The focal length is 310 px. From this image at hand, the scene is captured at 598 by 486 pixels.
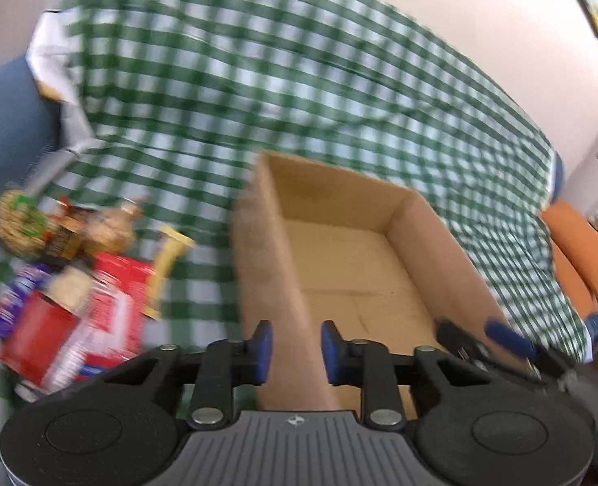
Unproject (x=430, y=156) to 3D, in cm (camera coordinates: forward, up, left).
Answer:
(71.2, 22.7, -34.0)

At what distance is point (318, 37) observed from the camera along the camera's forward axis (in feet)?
1.688

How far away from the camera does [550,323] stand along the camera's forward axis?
2.109ft

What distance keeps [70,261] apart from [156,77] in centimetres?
36.1

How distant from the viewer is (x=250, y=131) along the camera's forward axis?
1.850 ft

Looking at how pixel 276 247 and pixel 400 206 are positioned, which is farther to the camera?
pixel 400 206

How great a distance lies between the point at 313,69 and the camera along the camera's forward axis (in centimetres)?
55.1

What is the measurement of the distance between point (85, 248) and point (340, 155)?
52.6 cm

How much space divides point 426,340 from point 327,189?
0.261m

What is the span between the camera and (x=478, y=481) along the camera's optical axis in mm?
33

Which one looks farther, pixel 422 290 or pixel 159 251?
pixel 422 290

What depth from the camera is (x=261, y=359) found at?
9.6cm

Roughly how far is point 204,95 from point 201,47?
9.3cm

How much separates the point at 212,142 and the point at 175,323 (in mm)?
386

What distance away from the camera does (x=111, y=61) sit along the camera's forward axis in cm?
38.8

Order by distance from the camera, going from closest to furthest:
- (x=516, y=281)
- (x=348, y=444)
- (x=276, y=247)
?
(x=348, y=444), (x=276, y=247), (x=516, y=281)

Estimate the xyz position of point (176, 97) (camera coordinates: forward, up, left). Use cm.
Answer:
(47.9, 27.0, 22.4)

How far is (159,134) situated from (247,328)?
42.0 centimetres

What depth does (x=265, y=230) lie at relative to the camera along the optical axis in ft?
0.963

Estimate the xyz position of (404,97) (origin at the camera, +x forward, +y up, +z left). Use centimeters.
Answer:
(63.3, 35.0, -25.1)

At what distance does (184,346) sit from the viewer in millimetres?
283

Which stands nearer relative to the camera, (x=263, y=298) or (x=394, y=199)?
(x=263, y=298)

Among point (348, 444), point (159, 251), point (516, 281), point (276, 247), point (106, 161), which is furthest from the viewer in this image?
point (516, 281)
